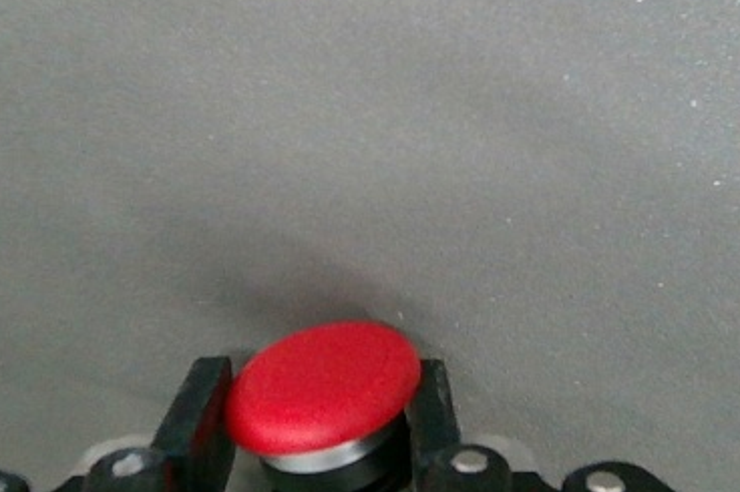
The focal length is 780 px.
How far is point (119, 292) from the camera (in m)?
0.17
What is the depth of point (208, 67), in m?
0.16
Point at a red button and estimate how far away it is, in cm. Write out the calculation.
Location: (330, 384)
Edge pixels: (228, 414), (419, 359)
Apparent size = √((419 - 228)² + (414 - 359)²) = 199 px
Actual size ≈ 3.6 cm
Depth = focal length · actual size / apparent size = 780 · 3.6 / 199 = 14.1 cm
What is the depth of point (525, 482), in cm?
12.1
